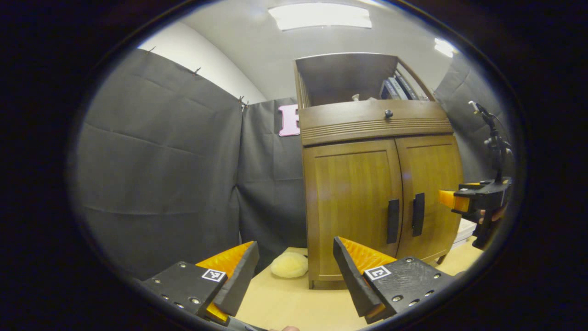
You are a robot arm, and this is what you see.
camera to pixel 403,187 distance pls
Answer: Roughly 40 cm
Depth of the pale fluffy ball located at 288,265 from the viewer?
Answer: Roughly 55 cm
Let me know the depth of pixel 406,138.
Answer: Roughly 42 cm
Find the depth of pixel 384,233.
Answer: Roughly 40 cm
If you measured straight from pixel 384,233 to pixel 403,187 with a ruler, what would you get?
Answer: Roughly 19 cm
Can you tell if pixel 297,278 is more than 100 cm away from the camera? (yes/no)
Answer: No
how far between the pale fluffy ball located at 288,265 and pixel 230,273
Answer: Roughly 63 cm
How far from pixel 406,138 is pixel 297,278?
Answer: Roughly 84 cm
